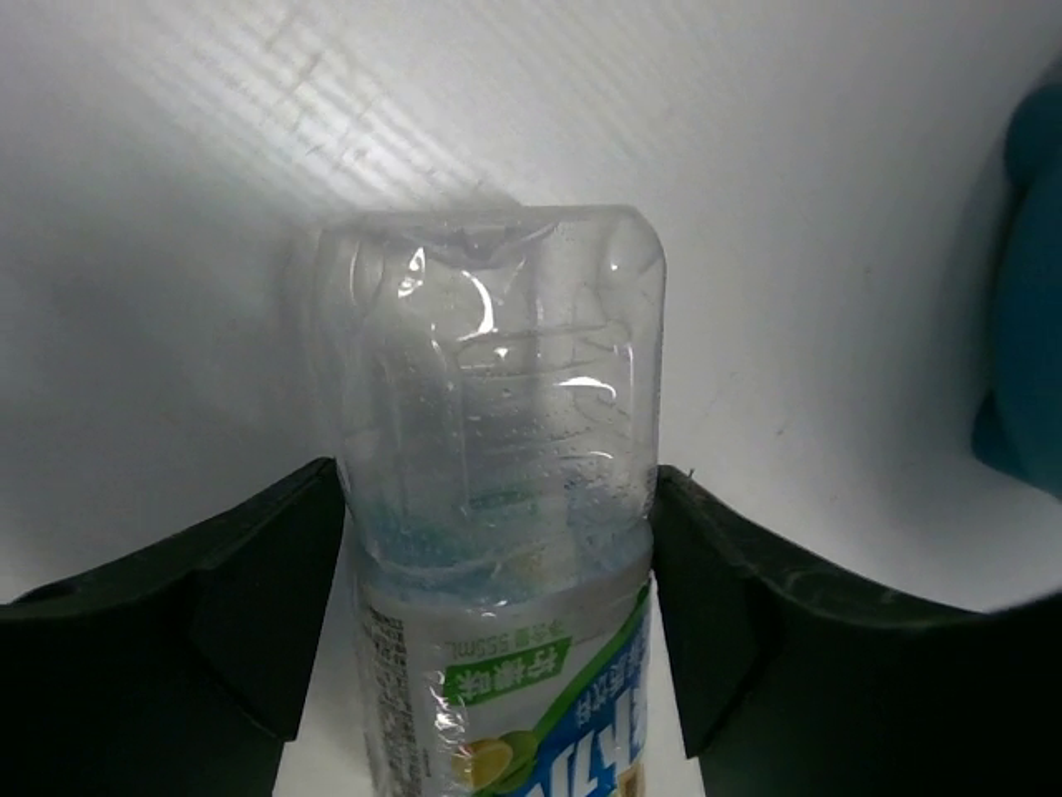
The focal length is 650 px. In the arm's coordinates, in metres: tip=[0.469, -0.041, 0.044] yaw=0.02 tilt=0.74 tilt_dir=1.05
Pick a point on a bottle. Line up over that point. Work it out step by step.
Bottle: at (488, 341)
Spot straight below the gripper: (495, 478)
Error right in the picture ≈ -0.003 m
Error up in the picture ≈ 0.033 m
Picture right, in the arm's axes = (cos(yaw), sin(yaw)) = (cos(0.02), sin(0.02)) = (1.000, 0.020)
Picture up, in the arm's axes = (-sin(yaw), cos(yaw)) = (-0.020, 1.000)
Move = error right × picture right + error up × picture up = -0.003 × (1.000, 0.020) + 0.033 × (-0.020, 1.000) = (-0.004, 0.033) m
Goal = tip + move = (0.469, -0.041) + (-0.004, 0.033) = (0.465, -0.008) m
Distance to move = √((-0.004)² + 0.033²) = 0.033 m
Lined up before the move (within 0.02 m)? 0.033 ≥ 0.02, so no
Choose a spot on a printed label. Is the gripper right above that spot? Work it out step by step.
Printed label: at (515, 701)
Spot straight below the gripper: (495, 478)
Error right in the picture ≈ -0.010 m (measured in the arm's xy plane; from this camera angle, the point appears right of the landing spot)
Error up in the picture ≈ -0.033 m
Picture right, in the arm's axes = (cos(yaw), sin(yaw)) = (cos(0.02), sin(0.02)) = (1.000, 0.020)
Picture up, in the arm's axes = (-sin(yaw), cos(yaw)) = (-0.020, 1.000)
Move = error right × picture right + error up × picture up = -0.010 × (1.000, 0.020) + (-0.033) × (-0.020, 1.000) = (-0.009, -0.033) m
Goal = tip + move = (0.469, -0.041) + (-0.009, -0.033) = (0.460, -0.074) m
Distance to move = √((-0.009)² + (-0.033)²) = 0.034 m
Lined up (within 0.02 m)? 0.034 ≥ 0.02, so no
